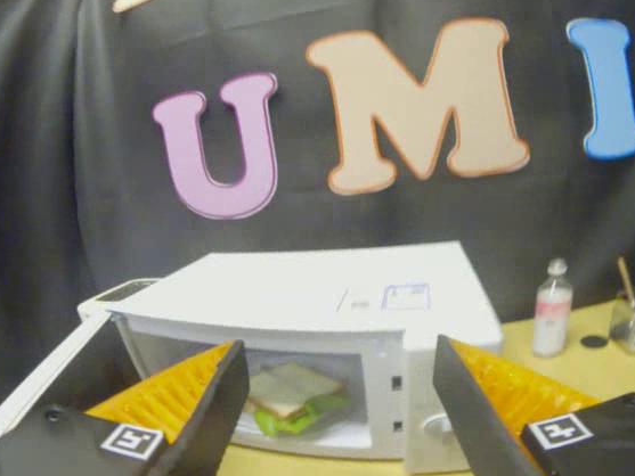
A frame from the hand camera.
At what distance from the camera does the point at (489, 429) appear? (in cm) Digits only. 8.4
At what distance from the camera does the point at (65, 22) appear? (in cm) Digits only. 71.1
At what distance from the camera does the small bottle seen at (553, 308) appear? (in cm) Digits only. 63.7
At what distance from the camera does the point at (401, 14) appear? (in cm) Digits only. 65.1
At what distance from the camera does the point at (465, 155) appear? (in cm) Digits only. 72.3
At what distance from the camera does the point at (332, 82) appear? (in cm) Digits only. 73.7
